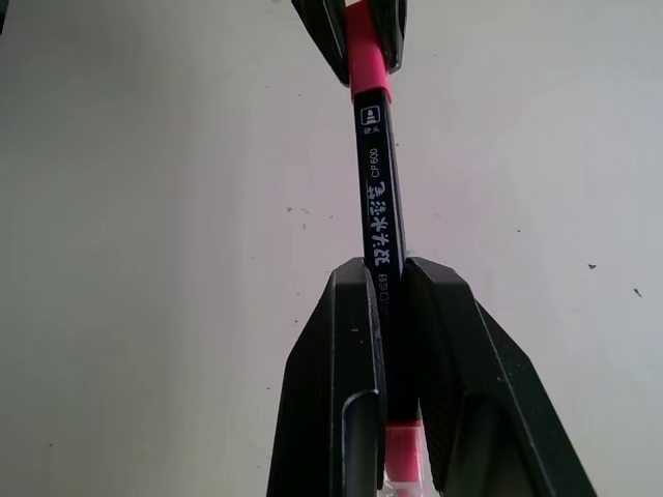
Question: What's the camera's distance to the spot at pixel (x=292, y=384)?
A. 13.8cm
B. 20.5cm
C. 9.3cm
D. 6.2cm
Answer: D

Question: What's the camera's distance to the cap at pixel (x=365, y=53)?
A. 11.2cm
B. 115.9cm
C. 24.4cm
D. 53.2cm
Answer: A

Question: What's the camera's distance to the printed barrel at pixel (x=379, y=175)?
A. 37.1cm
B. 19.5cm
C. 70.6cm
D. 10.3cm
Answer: D

